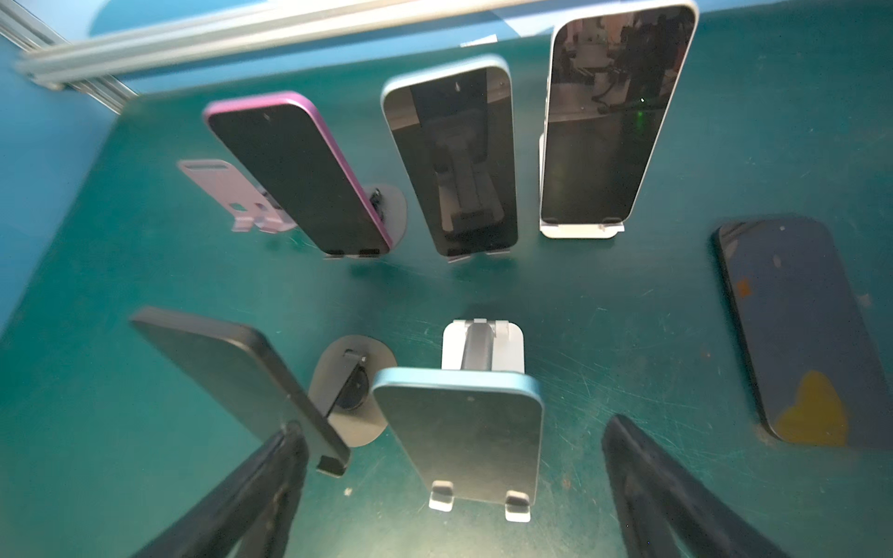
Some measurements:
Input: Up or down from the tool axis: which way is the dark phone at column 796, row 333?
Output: Down.
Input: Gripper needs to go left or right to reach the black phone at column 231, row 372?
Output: Left.
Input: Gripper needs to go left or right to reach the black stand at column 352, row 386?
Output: Left.
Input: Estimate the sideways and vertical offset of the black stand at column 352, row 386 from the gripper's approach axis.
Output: Left: 0.081 m; down: 0.127 m.
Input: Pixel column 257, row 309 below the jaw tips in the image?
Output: No.
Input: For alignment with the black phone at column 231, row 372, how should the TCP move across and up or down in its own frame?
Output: Left: 0.102 m; down: 0.026 m.
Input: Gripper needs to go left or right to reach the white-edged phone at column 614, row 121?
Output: Right.
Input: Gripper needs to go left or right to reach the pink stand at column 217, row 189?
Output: Left.
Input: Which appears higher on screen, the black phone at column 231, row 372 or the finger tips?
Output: The black phone at column 231, row 372.
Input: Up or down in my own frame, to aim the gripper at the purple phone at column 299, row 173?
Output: Up.
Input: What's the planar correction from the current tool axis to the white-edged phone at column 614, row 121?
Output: Right: 0.108 m; up: 0.069 m.
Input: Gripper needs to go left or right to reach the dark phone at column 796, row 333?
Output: Right.
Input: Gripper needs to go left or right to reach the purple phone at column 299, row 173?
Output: Left.
